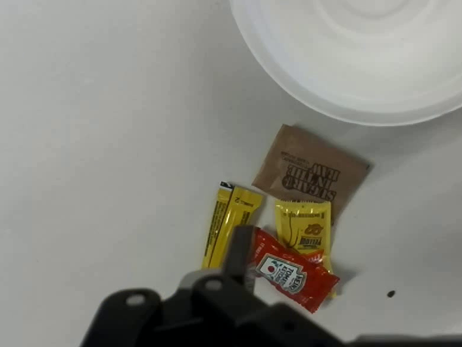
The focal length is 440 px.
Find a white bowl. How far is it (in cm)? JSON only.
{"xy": [384, 68], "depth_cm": 25.2}
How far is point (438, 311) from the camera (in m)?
0.33
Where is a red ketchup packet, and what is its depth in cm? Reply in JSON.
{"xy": [295, 273], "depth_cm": 30.7}
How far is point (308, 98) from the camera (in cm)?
22.1
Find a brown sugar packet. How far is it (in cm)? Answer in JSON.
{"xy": [313, 166], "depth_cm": 28.7}
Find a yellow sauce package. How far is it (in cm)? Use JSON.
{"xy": [304, 223], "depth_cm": 29.9}
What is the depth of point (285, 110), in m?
0.28
